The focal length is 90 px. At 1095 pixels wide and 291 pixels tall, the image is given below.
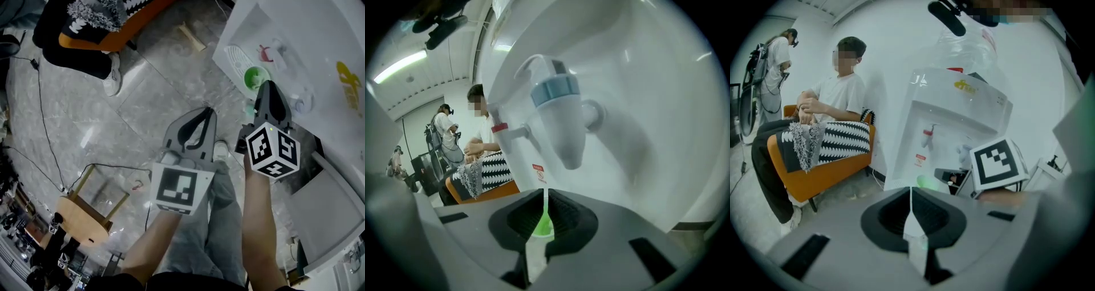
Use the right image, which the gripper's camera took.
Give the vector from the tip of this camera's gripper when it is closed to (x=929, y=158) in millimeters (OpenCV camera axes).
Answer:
(47, -12, 164)

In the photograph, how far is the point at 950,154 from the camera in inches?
9.84

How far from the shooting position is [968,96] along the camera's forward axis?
0.170 m

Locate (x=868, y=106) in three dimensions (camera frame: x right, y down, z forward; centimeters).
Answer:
(-37.3, -33.1, 64.5)

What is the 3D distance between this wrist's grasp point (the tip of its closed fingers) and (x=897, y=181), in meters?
0.245

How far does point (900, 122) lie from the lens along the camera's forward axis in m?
0.251

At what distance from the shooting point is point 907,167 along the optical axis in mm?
306

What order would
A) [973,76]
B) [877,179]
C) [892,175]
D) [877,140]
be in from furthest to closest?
[877,179] > [877,140] > [892,175] > [973,76]

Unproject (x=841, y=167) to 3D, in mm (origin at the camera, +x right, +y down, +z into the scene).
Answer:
(-445, 139, 448)

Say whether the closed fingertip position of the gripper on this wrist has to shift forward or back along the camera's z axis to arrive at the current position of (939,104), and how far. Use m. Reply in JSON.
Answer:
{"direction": "forward", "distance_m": 0.088}

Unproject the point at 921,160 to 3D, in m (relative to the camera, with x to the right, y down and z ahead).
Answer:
(0.030, 0.050, 0.283)

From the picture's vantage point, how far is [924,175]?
29.1 cm

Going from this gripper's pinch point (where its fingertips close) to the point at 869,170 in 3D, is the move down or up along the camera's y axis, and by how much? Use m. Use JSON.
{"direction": "down", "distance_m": 0.197}

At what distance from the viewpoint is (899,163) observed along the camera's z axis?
30.1 centimetres

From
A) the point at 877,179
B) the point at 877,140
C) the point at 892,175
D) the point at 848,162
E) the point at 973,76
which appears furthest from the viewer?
the point at 877,179

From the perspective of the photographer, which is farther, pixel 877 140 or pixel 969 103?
pixel 877 140

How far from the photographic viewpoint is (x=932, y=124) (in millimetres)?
248

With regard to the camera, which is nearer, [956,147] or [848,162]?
[956,147]

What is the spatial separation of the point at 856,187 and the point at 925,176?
27.25 inches

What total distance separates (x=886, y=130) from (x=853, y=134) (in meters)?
0.244

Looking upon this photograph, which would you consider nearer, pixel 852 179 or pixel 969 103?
pixel 969 103

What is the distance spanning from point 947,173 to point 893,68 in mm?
762

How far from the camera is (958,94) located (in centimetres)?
17.6

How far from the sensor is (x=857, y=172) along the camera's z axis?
0.753 metres

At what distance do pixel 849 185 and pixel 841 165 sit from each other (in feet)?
1.018

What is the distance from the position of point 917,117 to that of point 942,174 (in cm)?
17.2

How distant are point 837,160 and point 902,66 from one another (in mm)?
749
